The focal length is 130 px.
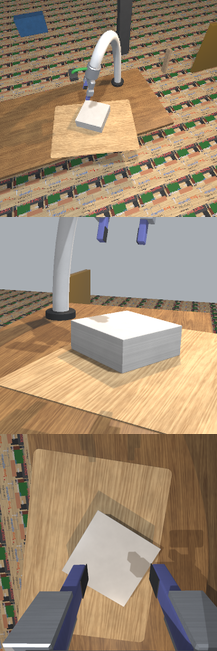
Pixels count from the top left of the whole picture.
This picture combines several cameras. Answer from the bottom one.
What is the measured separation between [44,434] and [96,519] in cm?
27.4

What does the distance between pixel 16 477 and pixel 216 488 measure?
131.6 centimetres

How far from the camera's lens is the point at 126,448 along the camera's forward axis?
35.0 centimetres

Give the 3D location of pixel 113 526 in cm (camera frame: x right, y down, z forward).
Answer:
(1.1, -3.6, 30.0)

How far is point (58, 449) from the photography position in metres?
0.355

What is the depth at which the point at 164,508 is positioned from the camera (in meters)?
0.357

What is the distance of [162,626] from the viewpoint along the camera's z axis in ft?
1.263

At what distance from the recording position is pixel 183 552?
1.204ft

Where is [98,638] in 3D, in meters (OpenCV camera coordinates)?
(-0.028, 0.280, 0.392)

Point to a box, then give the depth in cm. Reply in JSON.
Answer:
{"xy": [112, 558], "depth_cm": 30.5}

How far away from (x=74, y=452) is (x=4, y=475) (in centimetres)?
107.5

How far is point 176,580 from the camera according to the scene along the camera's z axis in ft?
1.226

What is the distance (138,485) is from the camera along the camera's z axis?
355 mm

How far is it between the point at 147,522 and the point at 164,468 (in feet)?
0.496

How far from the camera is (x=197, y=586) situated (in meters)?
0.373
